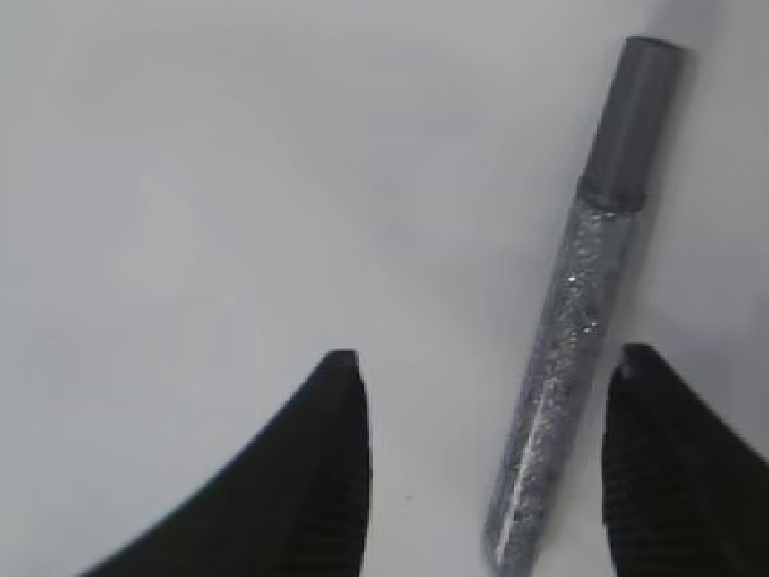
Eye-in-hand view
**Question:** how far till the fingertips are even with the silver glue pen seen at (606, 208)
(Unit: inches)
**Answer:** About 1.8 inches

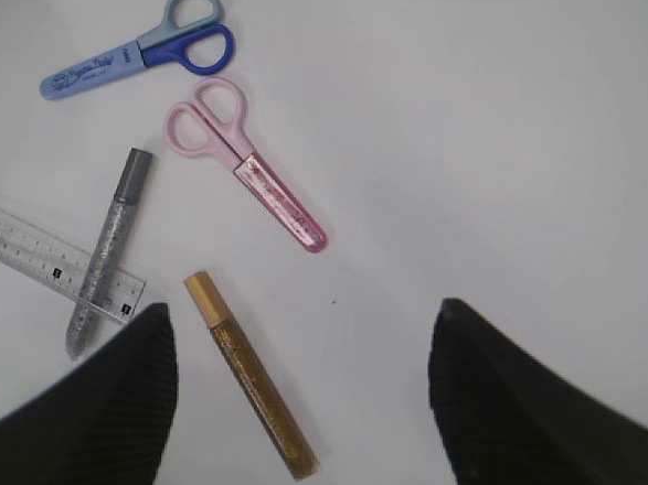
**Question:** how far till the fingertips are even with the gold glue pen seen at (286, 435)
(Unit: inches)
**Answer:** About 4.7 inches

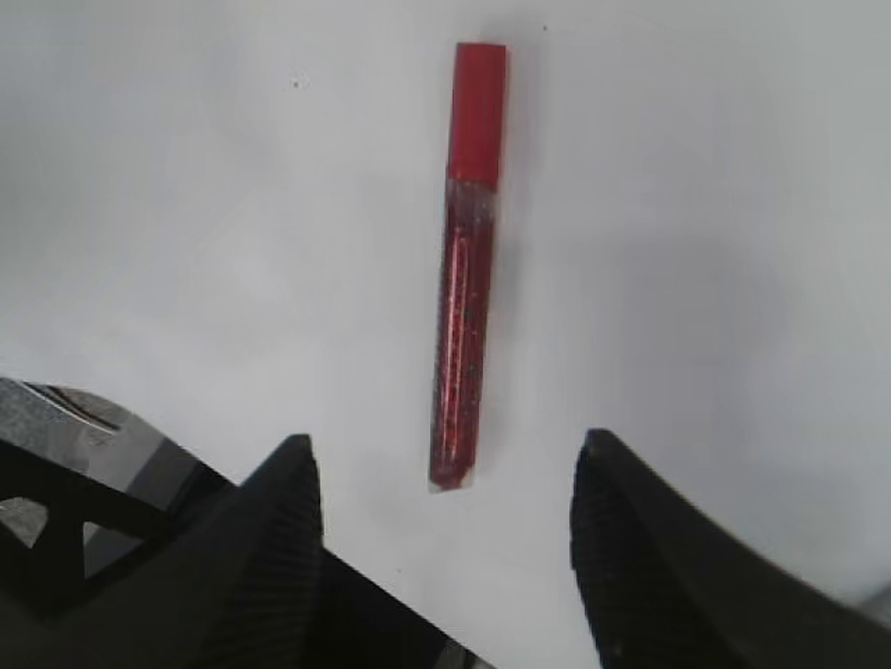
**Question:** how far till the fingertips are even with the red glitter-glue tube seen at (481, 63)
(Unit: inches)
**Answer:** About 2.8 inches

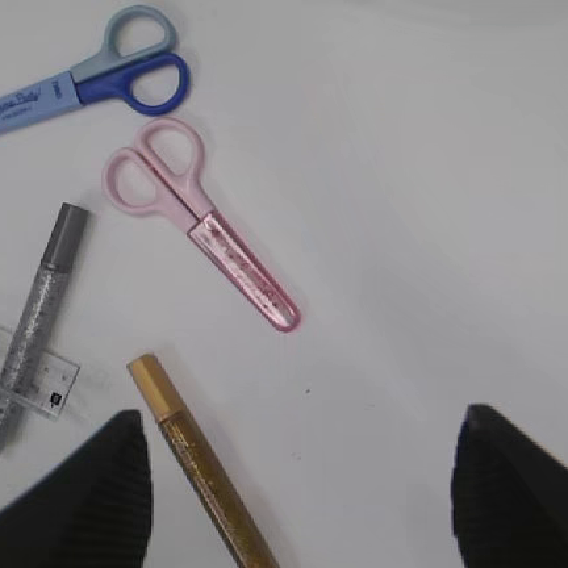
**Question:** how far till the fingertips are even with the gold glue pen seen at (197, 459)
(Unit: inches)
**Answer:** About 5.8 inches

